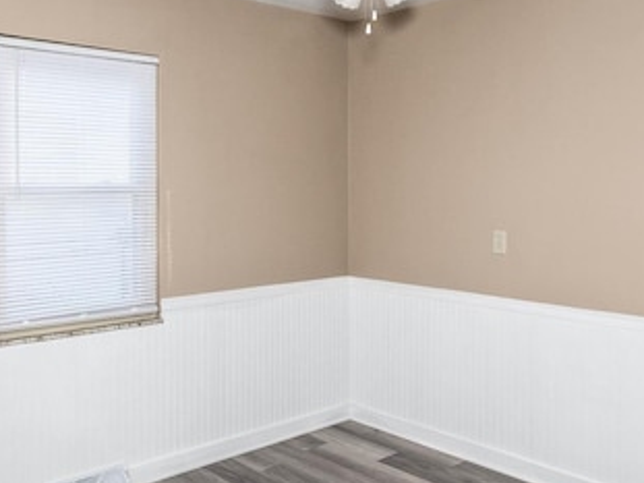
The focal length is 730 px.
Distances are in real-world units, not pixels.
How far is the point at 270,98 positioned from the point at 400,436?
2170mm

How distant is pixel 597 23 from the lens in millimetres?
3499

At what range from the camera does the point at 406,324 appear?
441cm

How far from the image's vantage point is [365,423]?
15.2ft

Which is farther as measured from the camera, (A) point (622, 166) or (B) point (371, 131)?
(B) point (371, 131)

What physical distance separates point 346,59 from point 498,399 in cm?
231

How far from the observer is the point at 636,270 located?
339 centimetres

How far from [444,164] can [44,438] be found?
255 centimetres

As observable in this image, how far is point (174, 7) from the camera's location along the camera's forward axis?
3835 millimetres

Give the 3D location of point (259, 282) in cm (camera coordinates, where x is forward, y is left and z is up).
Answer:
(428, 36, -25)

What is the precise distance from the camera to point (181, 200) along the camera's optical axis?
3.92 metres

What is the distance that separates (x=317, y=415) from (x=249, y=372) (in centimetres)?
63

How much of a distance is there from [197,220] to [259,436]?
1.32 meters

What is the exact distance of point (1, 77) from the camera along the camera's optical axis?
3.28 meters

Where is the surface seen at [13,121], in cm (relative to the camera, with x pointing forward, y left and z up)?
(332, 139, 54)

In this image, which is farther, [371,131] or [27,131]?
[371,131]

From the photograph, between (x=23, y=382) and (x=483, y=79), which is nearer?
(x=23, y=382)

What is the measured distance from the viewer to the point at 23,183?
3.35 m

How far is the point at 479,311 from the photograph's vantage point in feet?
13.2

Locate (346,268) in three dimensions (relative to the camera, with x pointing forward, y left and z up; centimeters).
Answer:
(478, -16, -18)

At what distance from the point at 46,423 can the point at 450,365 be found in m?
2.17
